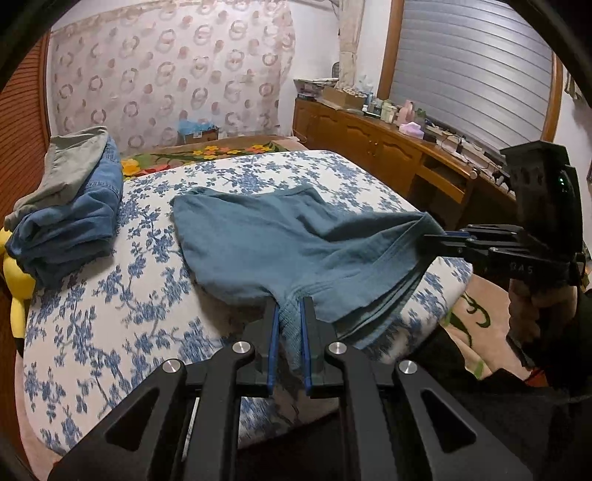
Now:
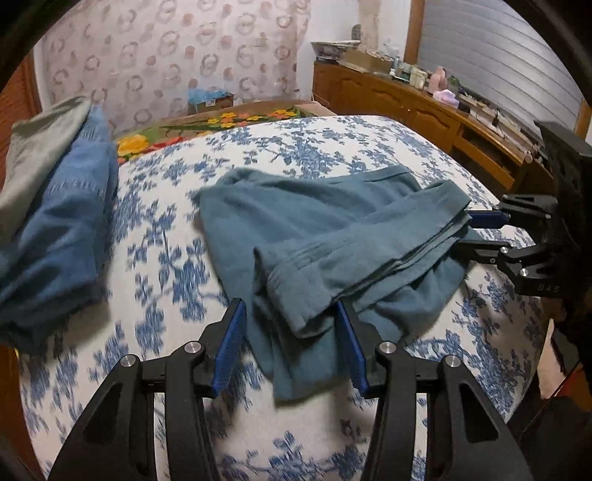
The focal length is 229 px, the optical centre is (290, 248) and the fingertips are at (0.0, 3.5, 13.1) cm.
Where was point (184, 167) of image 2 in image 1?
[167, 186]
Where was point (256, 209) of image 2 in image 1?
[203, 209]
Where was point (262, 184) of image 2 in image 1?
[210, 196]
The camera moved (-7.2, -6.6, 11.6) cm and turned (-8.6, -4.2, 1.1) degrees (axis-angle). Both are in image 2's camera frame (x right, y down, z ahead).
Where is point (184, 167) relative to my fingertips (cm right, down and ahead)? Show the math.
Match in image 1: (167, 186)
Lens distortion: too large to triangulate
Estimated depth: about 24.8 cm
Right of the camera: about -13.2 cm
Down from the camera: about -10.1 cm
Offset = (right, down, depth) - fingertips = (-13.2, -10.1, 24.8) - (0.0, 3.5, 13.1) = (-13.2, -13.6, 11.7) cm
Is that point where the fingertips would close? no
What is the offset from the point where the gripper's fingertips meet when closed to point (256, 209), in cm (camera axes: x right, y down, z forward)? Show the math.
Match in image 1: (203, 209)
Lens distortion: too large to triangulate
Estimated depth: about 16.8 cm
Right of the camera = (x - centre x) * depth / focal length = (256 - 290) * 16.8 / 229 = -2.5 cm
Down from the camera = (y - centre y) * depth / focal length = (209 - 248) * 16.8 / 229 = -2.9 cm
Offset = (right, down, depth) - fingertips = (-2.5, -2.9, 16.8) - (0.0, 3.5, 13.1) = (-2.5, -6.4, 3.7) cm
Is that point where the fingertips would close? no
